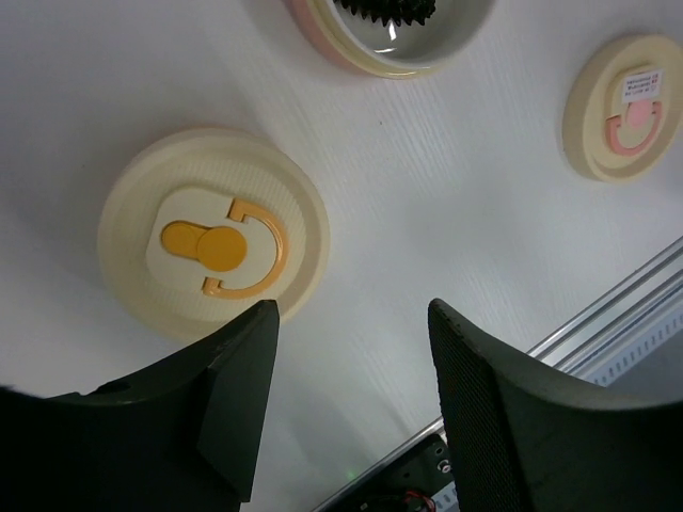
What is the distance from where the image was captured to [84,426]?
4.7 cm

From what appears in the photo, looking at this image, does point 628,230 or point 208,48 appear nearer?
point 208,48

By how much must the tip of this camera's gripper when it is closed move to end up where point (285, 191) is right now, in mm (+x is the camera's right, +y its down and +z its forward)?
(-34, -54, 73)

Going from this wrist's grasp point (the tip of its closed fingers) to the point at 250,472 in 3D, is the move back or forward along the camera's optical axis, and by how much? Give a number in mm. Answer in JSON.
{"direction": "back", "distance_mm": 35}

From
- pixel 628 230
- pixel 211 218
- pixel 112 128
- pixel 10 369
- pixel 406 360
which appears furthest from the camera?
pixel 628 230

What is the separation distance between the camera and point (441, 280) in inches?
13.82

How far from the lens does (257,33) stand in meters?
0.24

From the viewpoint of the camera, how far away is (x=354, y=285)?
1.062ft

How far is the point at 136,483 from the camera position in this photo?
6.1 cm

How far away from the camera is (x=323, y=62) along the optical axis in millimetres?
257

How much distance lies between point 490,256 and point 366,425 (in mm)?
189

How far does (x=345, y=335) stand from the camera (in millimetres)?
338

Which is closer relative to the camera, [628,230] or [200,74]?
[200,74]

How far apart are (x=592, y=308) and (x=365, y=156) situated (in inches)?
12.29

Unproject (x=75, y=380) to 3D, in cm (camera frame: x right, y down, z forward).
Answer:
(-18.1, 8.2, 27.5)

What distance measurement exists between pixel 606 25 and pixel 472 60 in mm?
122

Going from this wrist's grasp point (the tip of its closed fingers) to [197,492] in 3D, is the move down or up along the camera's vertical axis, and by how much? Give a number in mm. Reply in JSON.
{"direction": "down", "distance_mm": 26}

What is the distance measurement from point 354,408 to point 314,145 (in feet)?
0.76

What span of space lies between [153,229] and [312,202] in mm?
81

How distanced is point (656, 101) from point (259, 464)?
1.486ft

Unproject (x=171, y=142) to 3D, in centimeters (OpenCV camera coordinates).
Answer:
(-8.4, -5.5, 19.8)

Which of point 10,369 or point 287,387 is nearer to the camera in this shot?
point 10,369

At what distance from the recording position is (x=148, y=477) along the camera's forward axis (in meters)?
0.06

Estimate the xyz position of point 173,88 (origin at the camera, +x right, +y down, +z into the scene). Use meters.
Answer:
(-0.099, -0.096, 0.235)

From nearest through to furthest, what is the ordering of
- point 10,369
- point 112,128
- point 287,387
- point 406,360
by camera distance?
1. point 112,128
2. point 10,369
3. point 287,387
4. point 406,360

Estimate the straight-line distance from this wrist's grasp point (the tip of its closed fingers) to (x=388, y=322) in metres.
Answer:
0.20

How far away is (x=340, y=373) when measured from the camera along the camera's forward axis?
35.1 centimetres
